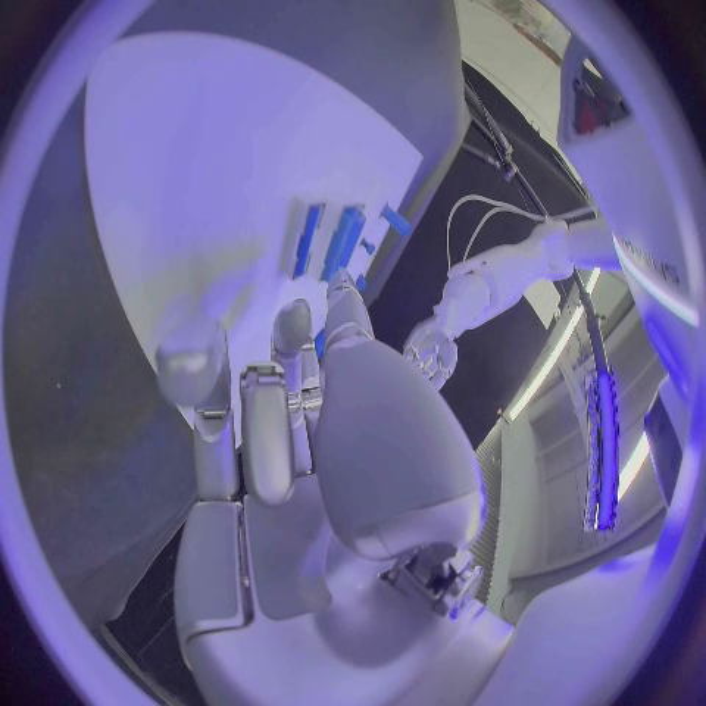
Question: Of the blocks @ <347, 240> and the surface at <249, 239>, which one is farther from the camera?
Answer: The blocks @ <347, 240>

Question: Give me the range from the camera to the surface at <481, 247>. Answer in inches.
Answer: ~23.9 in

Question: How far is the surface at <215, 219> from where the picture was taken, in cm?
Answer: ~7.5 cm

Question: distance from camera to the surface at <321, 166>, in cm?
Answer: ~11.3 cm

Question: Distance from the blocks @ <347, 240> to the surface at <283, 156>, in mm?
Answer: ~80 mm

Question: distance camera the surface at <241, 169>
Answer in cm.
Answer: ~7.1 cm

